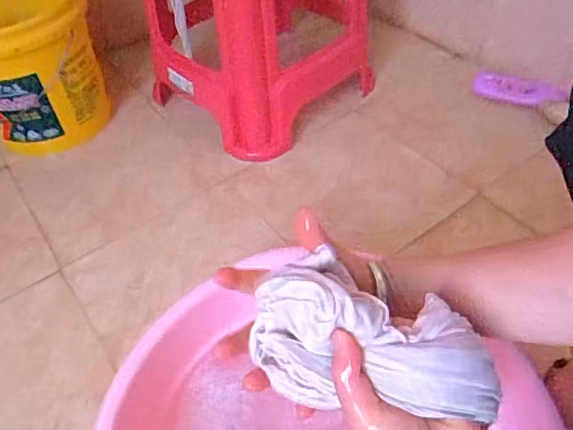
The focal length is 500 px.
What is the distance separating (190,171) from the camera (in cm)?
92.2

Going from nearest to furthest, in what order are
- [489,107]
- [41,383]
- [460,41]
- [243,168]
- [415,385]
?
1. [415,385]
2. [41,383]
3. [243,168]
4. [489,107]
5. [460,41]

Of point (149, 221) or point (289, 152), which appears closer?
point (149, 221)

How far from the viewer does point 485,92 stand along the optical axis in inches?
40.51

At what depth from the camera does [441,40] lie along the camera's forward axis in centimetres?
120.3

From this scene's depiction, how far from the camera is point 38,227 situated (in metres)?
0.846

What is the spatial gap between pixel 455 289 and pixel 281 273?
0.131 meters

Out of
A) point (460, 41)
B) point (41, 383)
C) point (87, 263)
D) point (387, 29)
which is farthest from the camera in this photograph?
point (387, 29)

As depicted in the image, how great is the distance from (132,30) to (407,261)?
1049 millimetres

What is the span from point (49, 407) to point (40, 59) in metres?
0.551

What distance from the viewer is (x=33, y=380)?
0.655 metres

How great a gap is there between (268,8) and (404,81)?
1.124 feet

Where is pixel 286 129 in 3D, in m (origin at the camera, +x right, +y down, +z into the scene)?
(0.000, -0.165, 0.961)

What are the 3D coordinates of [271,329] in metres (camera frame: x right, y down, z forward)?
(-0.010, 0.075, 0.336)

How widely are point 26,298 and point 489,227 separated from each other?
707 mm

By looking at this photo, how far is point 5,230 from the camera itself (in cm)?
84.7

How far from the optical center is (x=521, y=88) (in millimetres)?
1013

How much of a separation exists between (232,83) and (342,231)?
13.36 inches

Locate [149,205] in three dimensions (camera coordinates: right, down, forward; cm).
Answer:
(-23.5, -1.6, 85.8)

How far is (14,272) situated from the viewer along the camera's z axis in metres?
0.777

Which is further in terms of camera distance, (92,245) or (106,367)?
(92,245)

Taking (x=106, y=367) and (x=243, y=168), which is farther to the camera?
(x=243, y=168)

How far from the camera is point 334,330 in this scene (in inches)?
12.03
